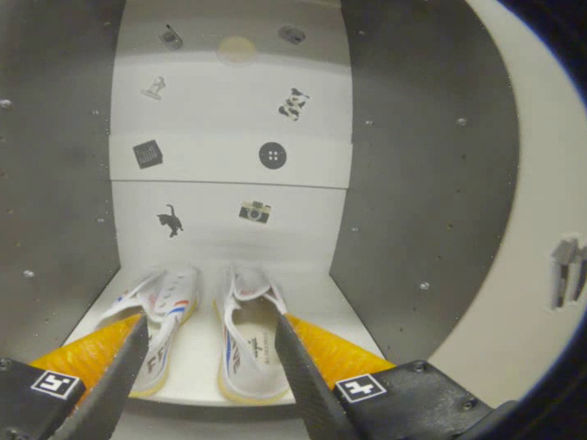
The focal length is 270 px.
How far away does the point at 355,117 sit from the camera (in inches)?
13.90

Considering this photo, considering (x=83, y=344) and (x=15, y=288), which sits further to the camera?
(x=15, y=288)

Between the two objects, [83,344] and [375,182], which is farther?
[375,182]

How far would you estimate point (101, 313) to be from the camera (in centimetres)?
23.0

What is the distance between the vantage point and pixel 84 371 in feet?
0.206

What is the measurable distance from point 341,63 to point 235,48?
157 millimetres

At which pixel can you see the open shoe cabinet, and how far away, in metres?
(16, 164), 0.113 metres

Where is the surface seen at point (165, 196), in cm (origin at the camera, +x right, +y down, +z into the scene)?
(-17.0, -3.7, 32.5)

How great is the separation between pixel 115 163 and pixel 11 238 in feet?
0.687

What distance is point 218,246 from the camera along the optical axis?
36.7 centimetres

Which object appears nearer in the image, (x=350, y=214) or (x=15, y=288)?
(x=15, y=288)

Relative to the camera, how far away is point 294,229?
389 mm

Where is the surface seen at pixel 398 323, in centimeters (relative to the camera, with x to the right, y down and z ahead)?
(12.1, 12.1, 24.4)

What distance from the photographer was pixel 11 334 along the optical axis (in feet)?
0.313

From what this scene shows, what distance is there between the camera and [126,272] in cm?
32.9

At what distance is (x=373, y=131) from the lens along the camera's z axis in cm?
31.2

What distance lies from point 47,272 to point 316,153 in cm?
36.6

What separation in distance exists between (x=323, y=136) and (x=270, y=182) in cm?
10.7
